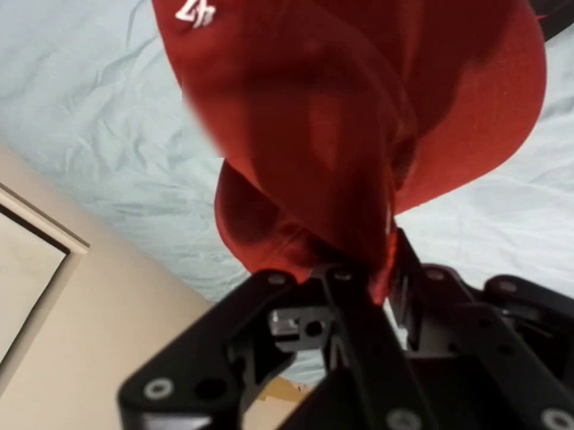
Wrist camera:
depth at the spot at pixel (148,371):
9.0 cm.
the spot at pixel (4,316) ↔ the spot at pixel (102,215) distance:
58.9 cm.
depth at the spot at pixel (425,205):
71.9 cm.
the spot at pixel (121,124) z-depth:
76.7 cm.
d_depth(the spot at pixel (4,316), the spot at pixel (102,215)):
26.2 cm.
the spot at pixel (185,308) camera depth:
179.6 cm.
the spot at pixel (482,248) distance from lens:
77.7 cm.
